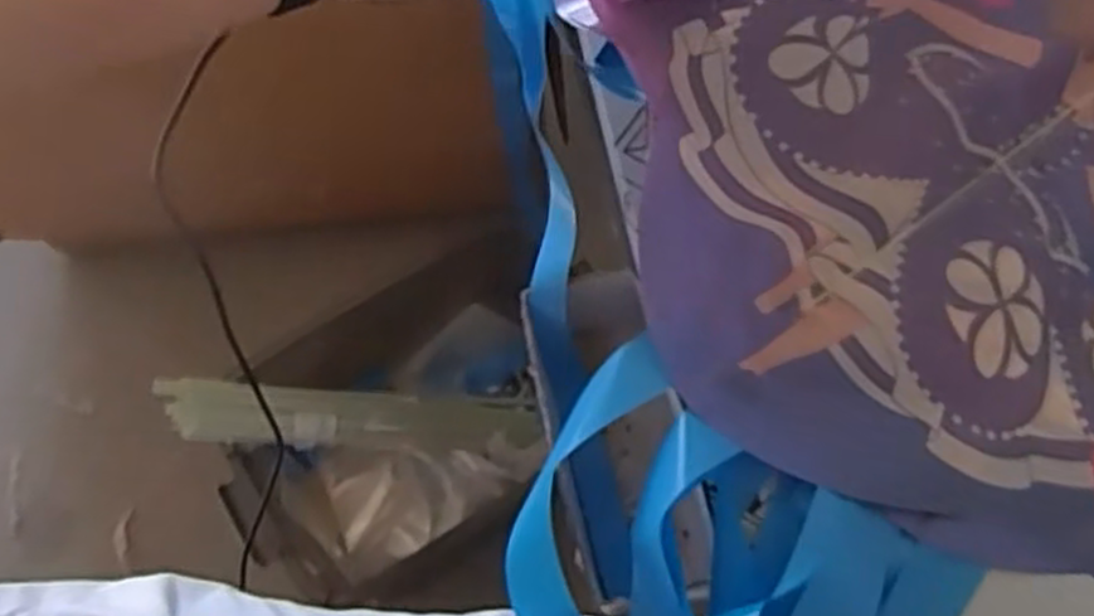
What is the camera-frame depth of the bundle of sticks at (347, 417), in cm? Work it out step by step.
Opposite edges: (163, 408), (541, 432)
Real size across the line of sight ≈ 37.0 cm
Size in the image = √((541 - 163)² + (432 - 408)²) = 379 px
Focal length ≈ 960 px
Distance from the camera = focal length · real size / size in the image = 960 · 37.0 / 379 = 93.7 cm
